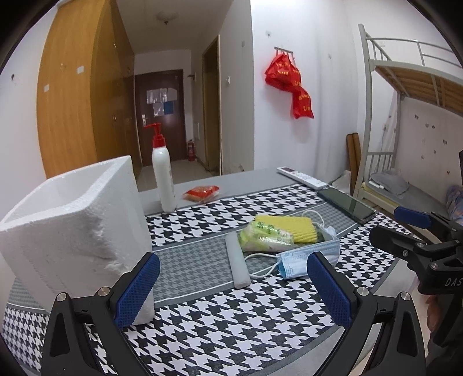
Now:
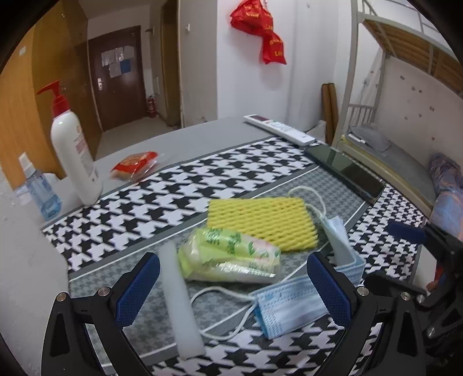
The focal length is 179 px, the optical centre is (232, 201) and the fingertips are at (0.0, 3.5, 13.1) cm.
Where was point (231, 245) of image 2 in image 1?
[268, 229]
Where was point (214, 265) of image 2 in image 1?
[259, 237]
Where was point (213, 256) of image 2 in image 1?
[259, 233]
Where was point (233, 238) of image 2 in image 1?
[270, 226]
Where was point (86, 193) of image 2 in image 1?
[169, 204]
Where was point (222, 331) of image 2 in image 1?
[260, 274]
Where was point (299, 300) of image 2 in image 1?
[303, 259]
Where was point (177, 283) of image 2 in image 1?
[237, 250]
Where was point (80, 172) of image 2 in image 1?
[169, 188]
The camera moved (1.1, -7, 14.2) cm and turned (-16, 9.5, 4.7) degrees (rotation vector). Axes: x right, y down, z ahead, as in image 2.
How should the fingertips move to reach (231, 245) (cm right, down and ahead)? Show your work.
Match in image 1: (268, 229)
Lens distortion: small
Corrected for the turn = (268, 229) rotated by (16, -9.5, -4.7) degrees = (238, 177)
Shift in y = 177 - 245 = -68 px
Pixels from centre = 177 - 201 = -24 px
Depth = (focal length · move down - pixels from centre · move ahead) / shift = (179 · (-7) - (-24) · 14.2) / (-68) = (-1253 - (-340.8)) / (-68) = -912.2 / (-68) = 13.4 cm
Right of the camera = (x - centre x) · depth / focal length = (231 - 232) · 13.4 / 179 = -0.1 cm
Down from the camera = (y - centre y) · depth / focal length = (245 - 201) · 13.4 / 179 = 3.3 cm
From the fingertips = (right, down, depth) - fingertips = (-0.1, 3.3, 13.4) - (0.0, 3.5, 13.1) = (-0.1, -0.2, 0.3) cm
Between the fingers? yes
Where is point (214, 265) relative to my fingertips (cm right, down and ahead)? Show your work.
Match in image 1: (259, 237)
Lens distortion: small
Corrected for the turn = (259, 237) rotated by (16, -9.5, -4.7) degrees = (230, 185)
Shift in y = 185 - 265 = -80 px
Pixels from centre = 185 - 201 = -16 px
Depth = (focal length · move down - pixels from centre · move ahead) / shift = (179 · (-7) - (-16) · 14.2) / (-80) = (-1253 - (-227.2)) / (-80) = -1025.8 / (-80) = 12.8 cm
Right of the camera ≈ -1.4 cm
Down from the camera ≈ 4.8 cm
From the fingertips = (right, down, depth) - fingertips = (-1.4, 4.8, 12.8) - (0.0, 3.5, 13.1) = (-1.4, 1.3, -0.3) cm
Between the fingers? maybe
